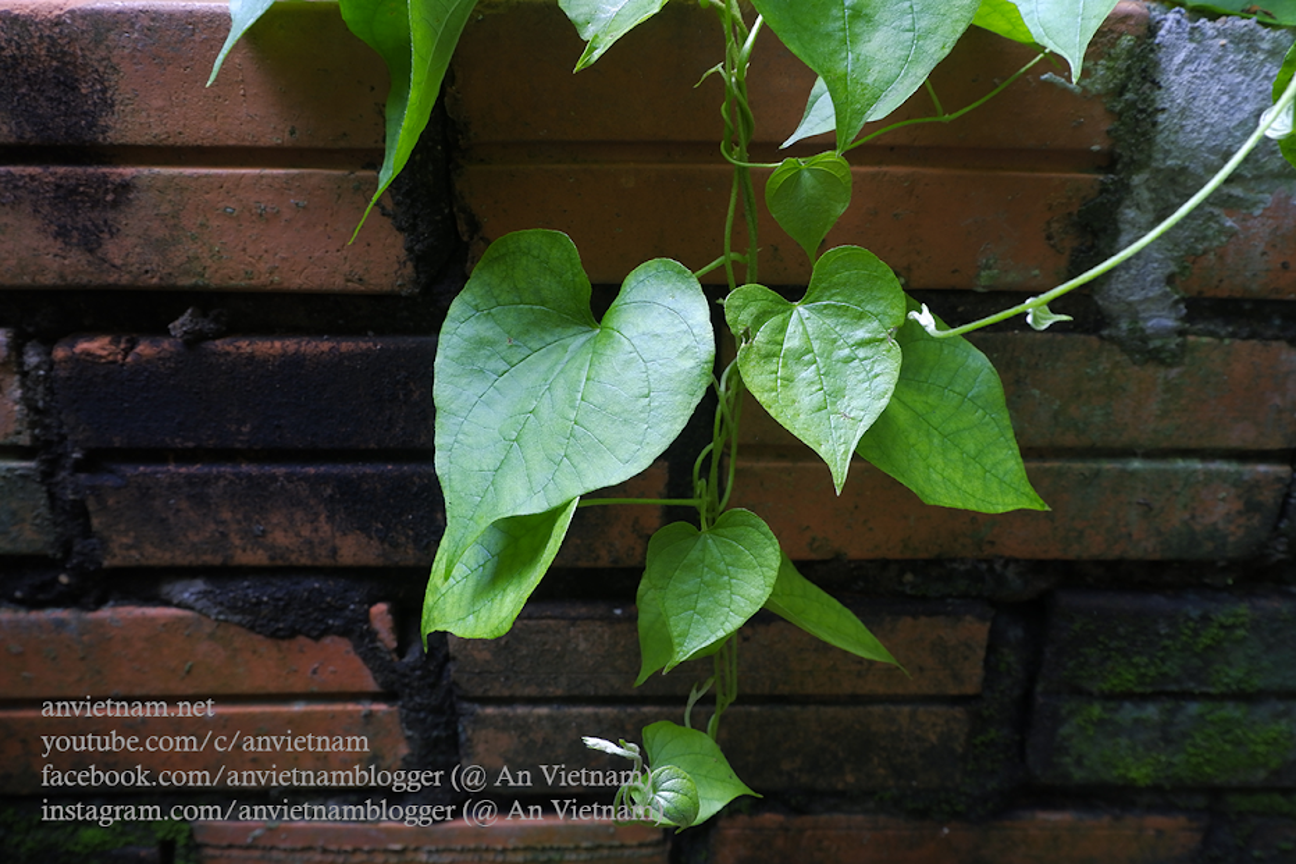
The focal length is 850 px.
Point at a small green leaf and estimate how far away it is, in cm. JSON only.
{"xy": [822, 352], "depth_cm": 19.9}
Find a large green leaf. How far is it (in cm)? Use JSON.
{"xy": [556, 381], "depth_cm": 21.3}
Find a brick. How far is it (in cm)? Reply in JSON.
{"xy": [886, 220], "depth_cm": 27.7}
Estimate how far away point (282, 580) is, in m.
0.316
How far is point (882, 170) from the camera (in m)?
0.272
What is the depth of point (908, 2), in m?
0.186
